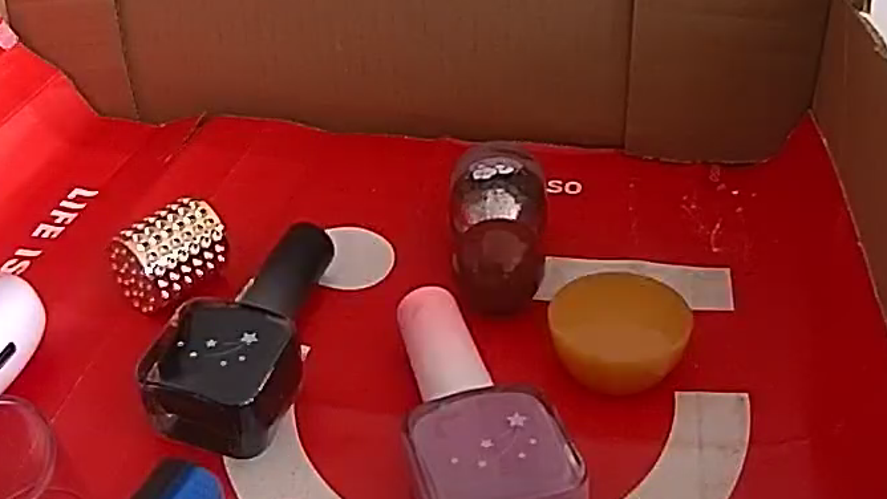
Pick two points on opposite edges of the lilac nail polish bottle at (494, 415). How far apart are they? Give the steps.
Physical span ~ 3.1 cm
Endpoints: (405, 439), (545, 402)
Span in pixels = sqrt((545 - 405)**2 + (439 - 402)**2) = 145 px
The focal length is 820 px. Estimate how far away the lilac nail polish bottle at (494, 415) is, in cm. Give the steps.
Depth = focal length * physical span / span in pixels = 820 * 3.1 / 145 = 17.5 cm
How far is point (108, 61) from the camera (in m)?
0.307
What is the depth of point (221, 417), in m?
0.172
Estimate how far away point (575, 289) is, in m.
0.218
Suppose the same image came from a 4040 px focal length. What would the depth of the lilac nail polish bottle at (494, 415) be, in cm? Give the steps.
Depth = focal length * physical span / span in pixels = 4040 * 3.1 / 145 = 86.4 cm
